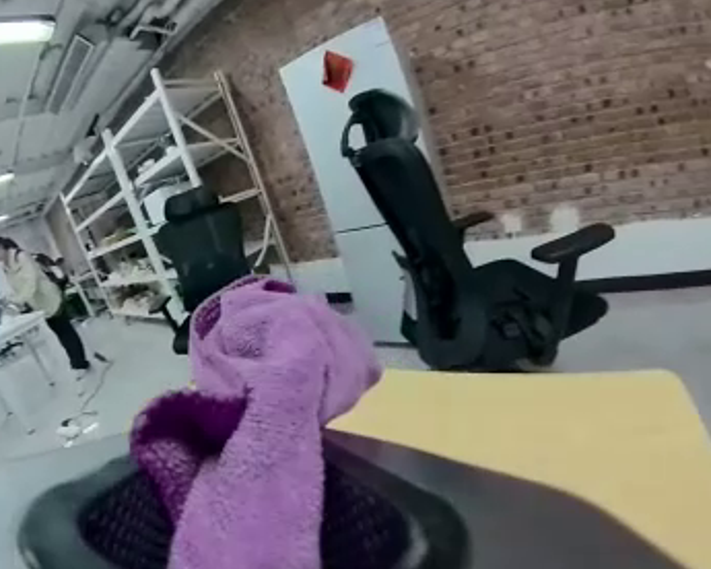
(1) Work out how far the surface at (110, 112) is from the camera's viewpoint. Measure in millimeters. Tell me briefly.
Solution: Measured from the camera, the surface at (110, 112) is 2419 millimeters away.
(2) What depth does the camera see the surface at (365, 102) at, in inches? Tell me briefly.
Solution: The surface at (365, 102) appears at a camera distance of 28.6 inches.
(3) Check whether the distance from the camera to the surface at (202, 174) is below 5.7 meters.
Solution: yes
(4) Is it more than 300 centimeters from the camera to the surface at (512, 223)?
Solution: no
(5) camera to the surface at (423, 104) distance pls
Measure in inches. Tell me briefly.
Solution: Along the camera's viewing axis, the surface at (423, 104) is 62.3 inches out.
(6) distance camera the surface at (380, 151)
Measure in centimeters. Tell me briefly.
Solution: The z-distance from the camera to the surface at (380, 151) is 69.6 centimeters.
